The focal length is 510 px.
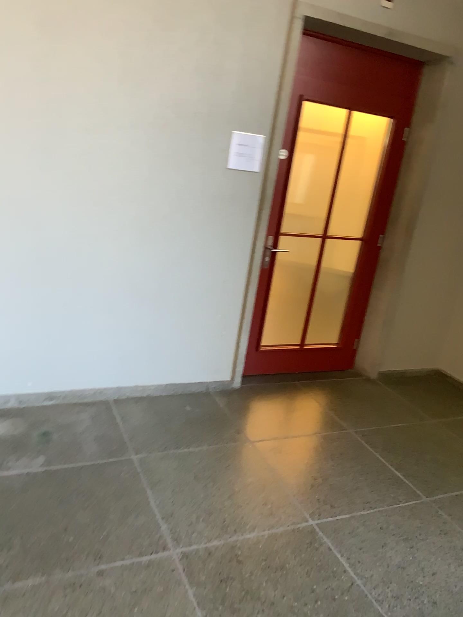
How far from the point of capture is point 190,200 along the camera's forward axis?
3.08 m

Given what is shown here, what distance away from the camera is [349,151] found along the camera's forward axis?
11.8ft

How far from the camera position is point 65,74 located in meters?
2.58

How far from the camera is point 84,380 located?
318 cm

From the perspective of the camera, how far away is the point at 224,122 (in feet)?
9.88

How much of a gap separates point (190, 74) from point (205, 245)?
3.23 ft

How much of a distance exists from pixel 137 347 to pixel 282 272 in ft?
3.87

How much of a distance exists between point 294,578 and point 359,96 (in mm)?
2959

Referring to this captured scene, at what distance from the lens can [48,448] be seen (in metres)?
2.67

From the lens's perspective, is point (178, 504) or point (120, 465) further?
point (120, 465)

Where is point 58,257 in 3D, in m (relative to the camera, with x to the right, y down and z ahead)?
(-0.97, -0.25, 2.87)

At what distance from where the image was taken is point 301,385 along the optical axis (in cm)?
386

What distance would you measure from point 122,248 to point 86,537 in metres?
1.57

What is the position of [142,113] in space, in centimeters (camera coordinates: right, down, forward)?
(-48, -103, 280)

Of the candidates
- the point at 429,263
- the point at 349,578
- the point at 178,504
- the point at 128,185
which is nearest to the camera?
the point at 349,578

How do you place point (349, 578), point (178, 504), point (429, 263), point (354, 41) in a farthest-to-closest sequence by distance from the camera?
point (429, 263)
point (354, 41)
point (178, 504)
point (349, 578)

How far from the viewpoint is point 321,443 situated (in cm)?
310

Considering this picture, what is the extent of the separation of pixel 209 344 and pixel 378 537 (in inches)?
62.8

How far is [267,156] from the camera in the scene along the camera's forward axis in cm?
318

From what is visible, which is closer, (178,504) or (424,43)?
(178,504)

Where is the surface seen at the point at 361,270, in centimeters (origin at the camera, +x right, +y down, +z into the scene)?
(102, -25, 400)

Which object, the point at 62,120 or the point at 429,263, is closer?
the point at 62,120

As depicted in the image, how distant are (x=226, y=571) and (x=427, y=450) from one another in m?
1.67
